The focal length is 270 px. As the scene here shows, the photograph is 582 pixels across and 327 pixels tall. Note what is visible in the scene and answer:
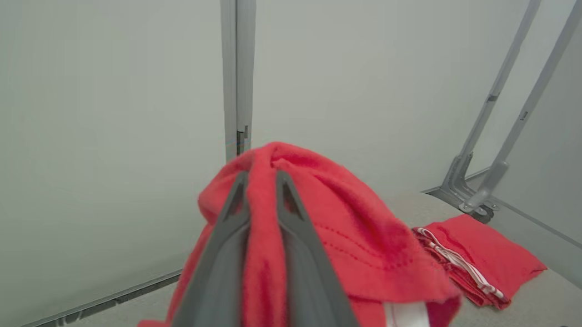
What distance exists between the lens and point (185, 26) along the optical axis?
0.457m

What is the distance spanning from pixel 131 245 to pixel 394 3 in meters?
0.858

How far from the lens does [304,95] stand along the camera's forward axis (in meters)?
0.658

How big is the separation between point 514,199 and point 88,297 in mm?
1428

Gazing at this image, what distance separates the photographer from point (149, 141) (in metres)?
0.521

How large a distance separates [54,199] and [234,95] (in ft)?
1.346

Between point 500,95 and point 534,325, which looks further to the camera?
point 500,95

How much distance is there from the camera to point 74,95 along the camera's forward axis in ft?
1.373

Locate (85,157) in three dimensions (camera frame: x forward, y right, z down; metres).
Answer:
(0.472, -0.386, -0.011)

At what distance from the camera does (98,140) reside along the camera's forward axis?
18.54 inches

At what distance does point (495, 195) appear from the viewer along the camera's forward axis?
1.151m

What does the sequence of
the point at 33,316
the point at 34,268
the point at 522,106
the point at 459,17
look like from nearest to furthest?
the point at 34,268
the point at 33,316
the point at 459,17
the point at 522,106

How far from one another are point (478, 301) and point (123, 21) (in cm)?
73.2

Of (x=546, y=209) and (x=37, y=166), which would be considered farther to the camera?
(x=546, y=209)

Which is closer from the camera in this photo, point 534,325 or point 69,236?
point 534,325

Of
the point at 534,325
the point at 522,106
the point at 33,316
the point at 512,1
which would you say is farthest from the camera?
the point at 522,106

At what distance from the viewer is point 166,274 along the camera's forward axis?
2.344ft

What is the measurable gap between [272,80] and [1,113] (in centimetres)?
48.2

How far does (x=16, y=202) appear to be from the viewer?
446mm

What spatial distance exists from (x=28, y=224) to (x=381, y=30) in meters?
0.881

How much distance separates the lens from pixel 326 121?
73.5 centimetres

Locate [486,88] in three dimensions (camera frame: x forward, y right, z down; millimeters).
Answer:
(1053, 735, -282)

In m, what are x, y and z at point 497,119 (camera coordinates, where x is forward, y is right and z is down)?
(1.131, 0.829, -0.177)
